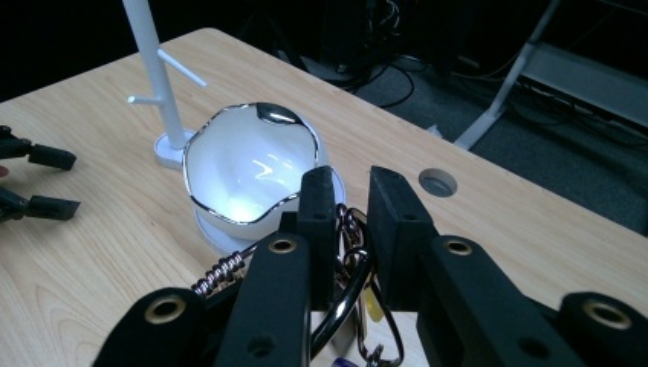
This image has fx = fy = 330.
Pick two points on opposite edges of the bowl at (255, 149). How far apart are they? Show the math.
True span ≈ 12.1 cm
Edges: (201, 216), (299, 118)
Span in the image = √((299 − 201)² + (216 − 118)²) = 139 px
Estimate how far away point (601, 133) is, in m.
1.603
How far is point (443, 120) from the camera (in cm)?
157.9
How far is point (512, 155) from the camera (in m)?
1.456
